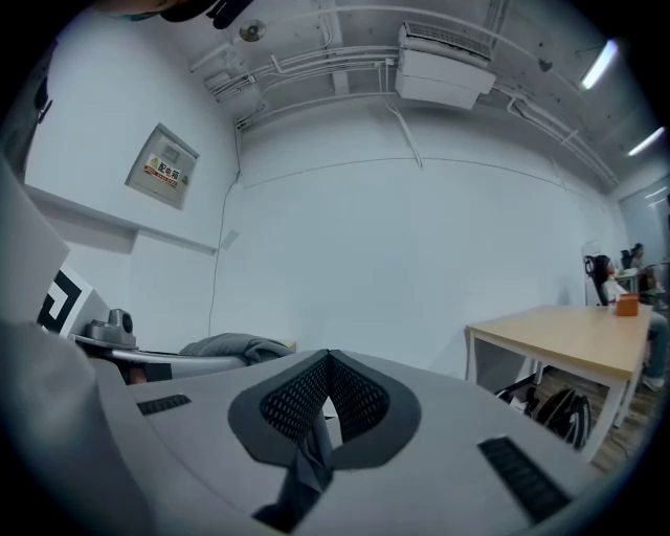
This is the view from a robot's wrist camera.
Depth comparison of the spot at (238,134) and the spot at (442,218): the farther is the spot at (238,134).
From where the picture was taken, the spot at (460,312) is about 84.9 cm away.
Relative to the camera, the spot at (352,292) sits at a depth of 97.8 cm.
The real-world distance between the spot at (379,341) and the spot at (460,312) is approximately 56.2 cm.
